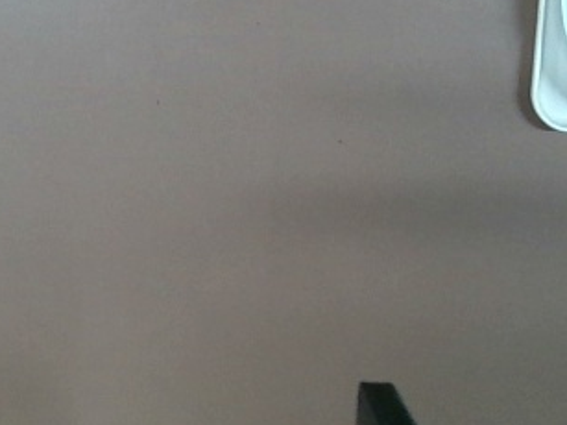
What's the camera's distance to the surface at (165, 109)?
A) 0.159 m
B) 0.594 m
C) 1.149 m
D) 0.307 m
B
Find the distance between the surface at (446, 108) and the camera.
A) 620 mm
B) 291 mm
A
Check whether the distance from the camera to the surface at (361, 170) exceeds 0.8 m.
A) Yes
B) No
B
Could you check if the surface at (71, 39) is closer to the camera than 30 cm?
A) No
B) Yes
A
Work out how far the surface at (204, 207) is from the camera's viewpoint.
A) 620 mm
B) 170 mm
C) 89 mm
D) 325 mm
A
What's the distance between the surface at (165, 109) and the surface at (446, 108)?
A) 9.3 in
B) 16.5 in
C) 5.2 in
A
